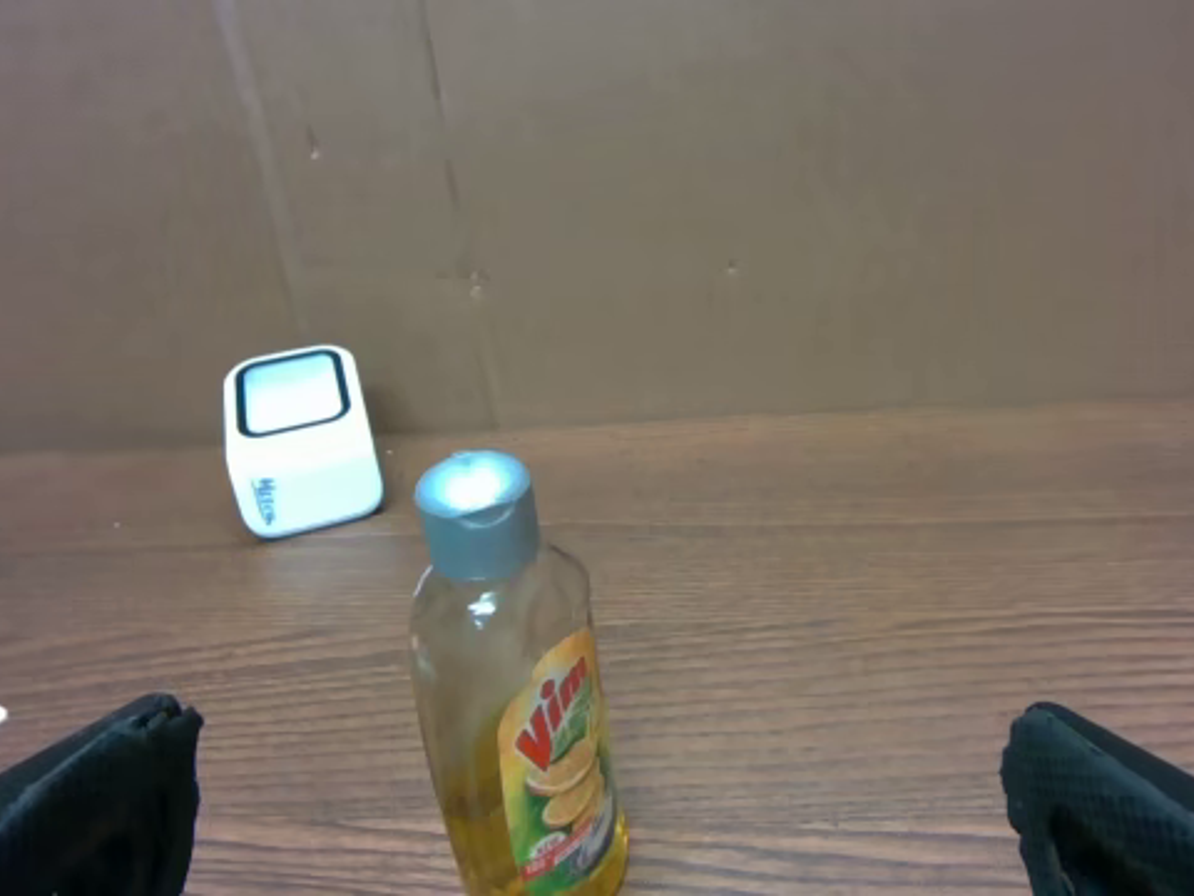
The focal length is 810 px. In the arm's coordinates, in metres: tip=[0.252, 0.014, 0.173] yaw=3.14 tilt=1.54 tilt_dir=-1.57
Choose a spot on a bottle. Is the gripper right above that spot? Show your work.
Bottle: at (506, 668)
Where the gripper would land: below the picture
Offset right in the picture ≈ -0.040 m
Offset up in the picture ≈ 0.104 m
Picture right, in the arm's axes = (cos(yaw), sin(yaw)) = (cos(3.14), sin(3.14)) = (-1.000, 0.002)
Picture up, in the arm's axes = (-sin(yaw), cos(yaw)) = (-0.002, -1.000)
Move = offset right × picture right + offset up × picture up = -0.040 × (-1.000, 0.002) + 0.104 × (-0.002, -1.000) = (0.040, -0.104) m
Goal = tip + move = (0.252, 0.014) + (0.040, -0.104) = (0.292, -0.090) m
Distance to move = √(0.040² + (-0.104)²) = 0.111 m
Lined up (within 0.02 m)? 0.111 ≥ 0.02, so no
